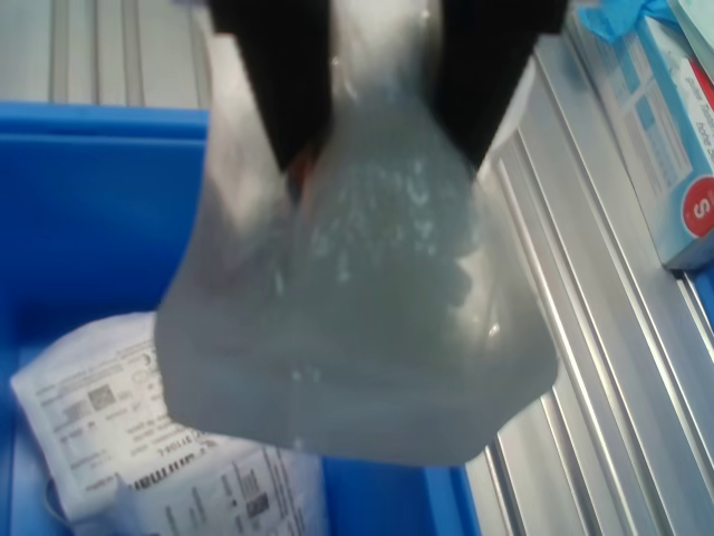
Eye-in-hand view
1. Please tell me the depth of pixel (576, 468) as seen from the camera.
approximately 338 millimeters
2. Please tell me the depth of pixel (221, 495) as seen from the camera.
approximately 245 millimeters
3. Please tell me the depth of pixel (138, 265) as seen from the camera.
approximately 290 millimeters
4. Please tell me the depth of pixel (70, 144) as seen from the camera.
approximately 219 millimeters
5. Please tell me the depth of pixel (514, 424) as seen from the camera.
approximately 342 millimeters
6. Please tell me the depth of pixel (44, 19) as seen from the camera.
approximately 397 millimeters
